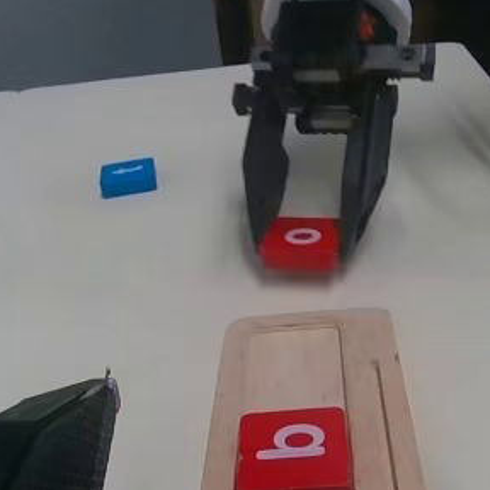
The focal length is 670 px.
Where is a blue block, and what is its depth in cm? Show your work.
Pixel: (131, 177)
Opposite edges: (98, 183), (155, 173)
Size in the image = √((155 - 98)² + (183 - 173)²) = 58 px
True size ≈ 3.1 cm
Distance from the camera = focal length × true size / size in the image = 670 × 3.1 / 58 = 35.8 cm
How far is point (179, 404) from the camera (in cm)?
22.1
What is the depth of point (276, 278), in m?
0.282
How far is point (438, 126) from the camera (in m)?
0.411
